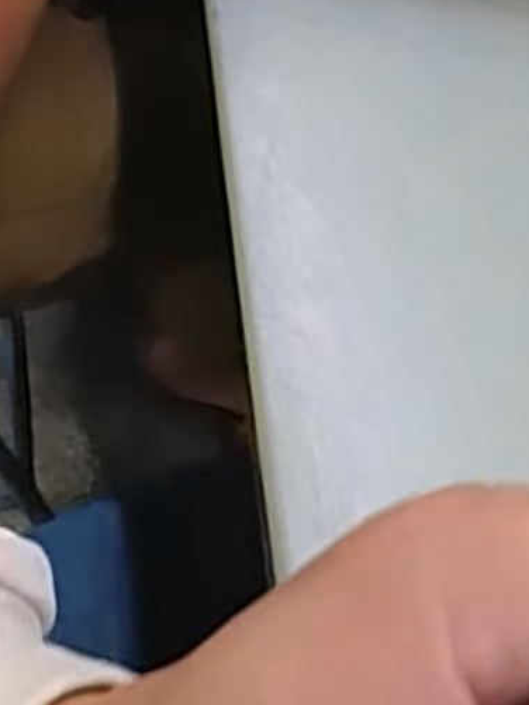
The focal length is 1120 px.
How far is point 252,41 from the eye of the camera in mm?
453

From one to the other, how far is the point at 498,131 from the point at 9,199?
270 mm

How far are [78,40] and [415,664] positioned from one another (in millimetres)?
595

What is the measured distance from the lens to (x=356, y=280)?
41.9 centimetres

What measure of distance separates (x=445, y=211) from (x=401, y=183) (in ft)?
0.066

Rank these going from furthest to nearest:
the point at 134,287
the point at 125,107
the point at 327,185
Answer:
1. the point at 134,287
2. the point at 125,107
3. the point at 327,185

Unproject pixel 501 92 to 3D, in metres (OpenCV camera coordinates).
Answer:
(0.097, -0.107, 0.454)

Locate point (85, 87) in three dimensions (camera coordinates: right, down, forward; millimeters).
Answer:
(-106, -156, 650)

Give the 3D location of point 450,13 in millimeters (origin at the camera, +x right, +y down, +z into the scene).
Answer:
(80, -145, 471)

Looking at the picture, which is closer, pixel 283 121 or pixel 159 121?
pixel 283 121

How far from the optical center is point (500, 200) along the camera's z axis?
1.441ft

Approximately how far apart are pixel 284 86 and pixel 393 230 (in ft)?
0.244

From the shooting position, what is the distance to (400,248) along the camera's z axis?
1.398ft

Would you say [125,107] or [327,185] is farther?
[125,107]

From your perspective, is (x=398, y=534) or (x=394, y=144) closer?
(x=398, y=534)

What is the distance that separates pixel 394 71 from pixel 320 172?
0.196 feet

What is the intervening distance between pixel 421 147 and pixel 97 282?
45.3 cm

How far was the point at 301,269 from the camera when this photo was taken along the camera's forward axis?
41.2 centimetres

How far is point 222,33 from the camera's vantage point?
1.494ft

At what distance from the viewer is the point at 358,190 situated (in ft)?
1.402

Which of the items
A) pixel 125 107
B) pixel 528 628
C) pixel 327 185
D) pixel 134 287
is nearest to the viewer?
pixel 528 628

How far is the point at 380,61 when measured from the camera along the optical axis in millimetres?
451

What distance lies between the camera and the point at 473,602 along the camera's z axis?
149mm
